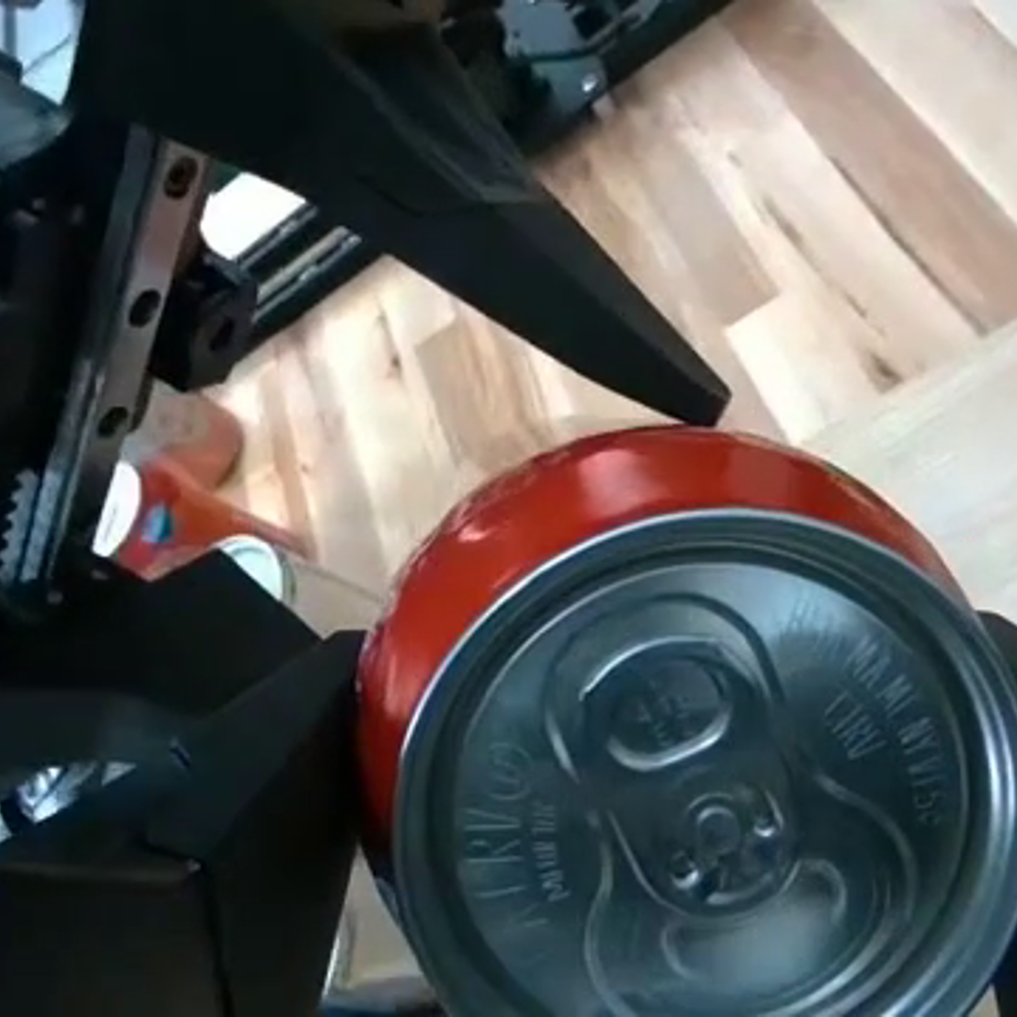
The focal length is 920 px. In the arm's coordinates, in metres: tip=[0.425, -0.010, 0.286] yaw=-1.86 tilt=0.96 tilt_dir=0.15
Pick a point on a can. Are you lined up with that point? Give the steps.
Can: pixel (699, 750)
Going straight down, the gripper lands at: (598, 675)
Gap right in the picture ≈ 0.019 m
Gap up in the picture ≈ -0.016 m
Picture right, in the arm's axes = (cos(yaw), sin(yaw)) = (cos(-1.86), sin(-1.86)) = (-0.285, -0.958)
Picture up, in the arm's axes = (-sin(yaw), cos(yaw)) = (0.958, -0.285)
Move = gap right × picture right + gap up × picture up = 0.019 × (-0.285, -0.958) + (-0.016) × (0.958, -0.285) = (-0.021, -0.014) m
New position = tip + move = (0.425, -0.010) + (-0.021, -0.014) = (0.404, -0.024) m
Length of the move = √((-0.021)² + (-0.014)²) = 0.025 m
Lined up (within 0.02 m)? 0.025 ≥ 0.02, so no
